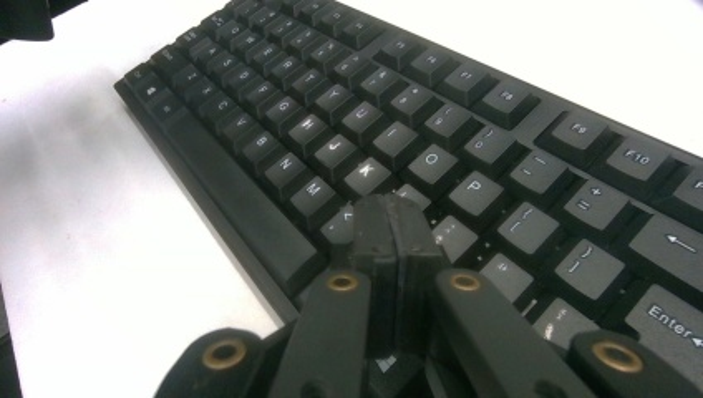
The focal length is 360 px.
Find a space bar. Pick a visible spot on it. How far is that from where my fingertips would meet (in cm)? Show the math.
Where the fingertips would meet: at (379, 220), depth ≈ 11.2 cm
Space bar: at (286, 252), depth ≈ 12.5 cm
Forward = object depth - fingertip depth = 12.5 - 11.2 = 1.3 cm
Right of the fingertips ≈ -3.1 cm
Down from the fingertips ≈ 1.2 cm
Total distance = √(forward² + right² + down²) = √(1.3² + (-3.1)² + 1.2²) = 3.6 cm
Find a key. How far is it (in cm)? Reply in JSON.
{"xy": [665, 319], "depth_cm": 8.9}
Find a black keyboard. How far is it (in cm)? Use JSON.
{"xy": [305, 111], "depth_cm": 16.0}
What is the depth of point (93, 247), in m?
0.171
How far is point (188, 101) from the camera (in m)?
0.188
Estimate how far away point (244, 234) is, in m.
0.135
